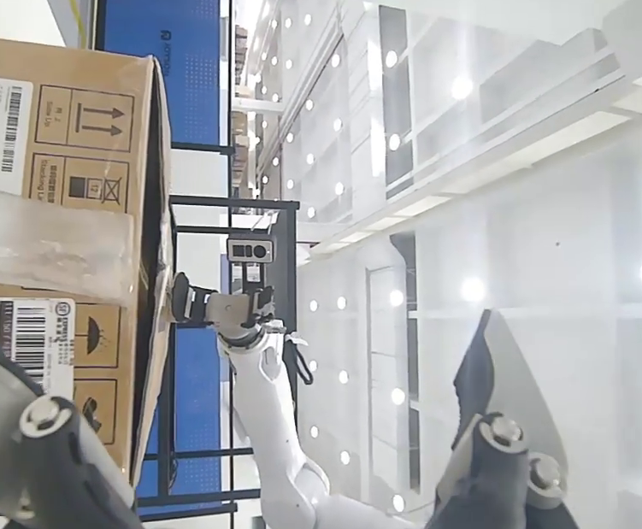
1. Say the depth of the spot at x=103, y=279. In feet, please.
about 0.6 feet
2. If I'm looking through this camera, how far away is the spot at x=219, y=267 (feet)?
about 10.2 feet
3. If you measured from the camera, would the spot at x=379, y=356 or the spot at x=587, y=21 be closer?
the spot at x=587, y=21
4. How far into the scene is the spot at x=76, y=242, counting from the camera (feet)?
about 0.6 feet
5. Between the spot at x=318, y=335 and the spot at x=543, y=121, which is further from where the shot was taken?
the spot at x=318, y=335
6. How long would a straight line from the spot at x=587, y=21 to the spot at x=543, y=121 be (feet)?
about 3.1 feet
